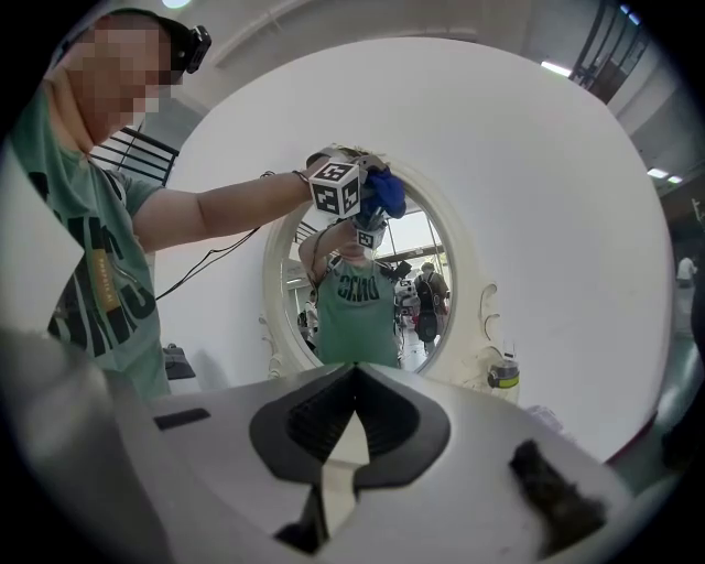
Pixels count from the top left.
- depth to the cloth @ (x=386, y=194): 13 inches
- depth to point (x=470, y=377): 11 inches
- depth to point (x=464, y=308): 12 inches
